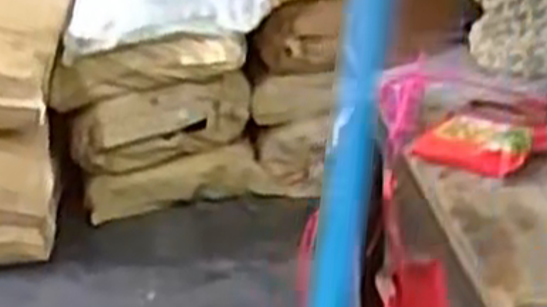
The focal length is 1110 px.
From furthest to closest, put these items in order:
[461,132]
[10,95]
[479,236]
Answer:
[10,95]
[461,132]
[479,236]

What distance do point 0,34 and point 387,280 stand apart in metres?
1.74

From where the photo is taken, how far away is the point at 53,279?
2.64 meters

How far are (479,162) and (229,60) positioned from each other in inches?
81.07

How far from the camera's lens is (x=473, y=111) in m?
0.97

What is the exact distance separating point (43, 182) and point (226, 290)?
1.578ft

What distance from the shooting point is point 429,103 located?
3.155ft

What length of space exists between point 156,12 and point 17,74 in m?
0.60

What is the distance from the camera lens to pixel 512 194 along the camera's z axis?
2.650 feet

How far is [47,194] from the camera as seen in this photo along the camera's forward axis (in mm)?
2623

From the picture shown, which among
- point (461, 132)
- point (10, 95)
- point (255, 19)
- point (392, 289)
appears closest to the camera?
point (461, 132)

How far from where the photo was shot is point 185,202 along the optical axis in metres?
2.98

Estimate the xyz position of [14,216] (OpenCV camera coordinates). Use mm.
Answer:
(-576, 142, 2547)

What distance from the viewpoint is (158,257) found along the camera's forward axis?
2.92 meters

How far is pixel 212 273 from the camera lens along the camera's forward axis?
266.6cm

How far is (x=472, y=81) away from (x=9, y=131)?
1708 mm

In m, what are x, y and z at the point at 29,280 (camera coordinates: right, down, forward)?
(-0.570, 0.298, 2.665)

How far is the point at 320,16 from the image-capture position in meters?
2.75

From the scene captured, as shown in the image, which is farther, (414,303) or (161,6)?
(161,6)

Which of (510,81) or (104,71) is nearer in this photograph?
(510,81)

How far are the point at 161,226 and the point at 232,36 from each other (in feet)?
1.73

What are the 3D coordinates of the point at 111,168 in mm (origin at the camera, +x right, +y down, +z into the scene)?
(-423, 39, 2967)

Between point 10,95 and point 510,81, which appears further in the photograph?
point 10,95
